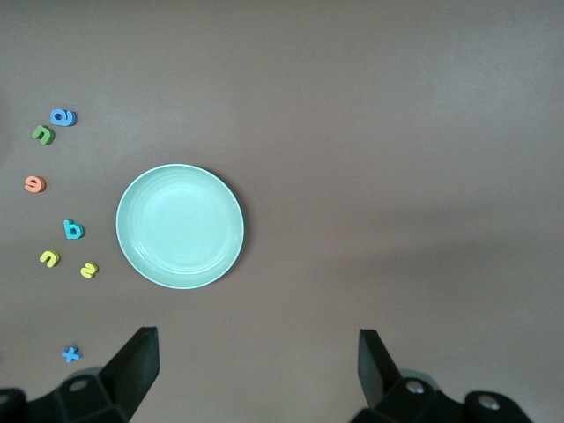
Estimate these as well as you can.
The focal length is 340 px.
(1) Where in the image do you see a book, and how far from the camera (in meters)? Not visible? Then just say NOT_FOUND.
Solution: NOT_FOUND
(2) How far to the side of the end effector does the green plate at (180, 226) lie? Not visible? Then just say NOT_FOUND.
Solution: Left 0.15 m.
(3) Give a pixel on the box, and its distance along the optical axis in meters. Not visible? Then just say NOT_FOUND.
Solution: NOT_FOUND
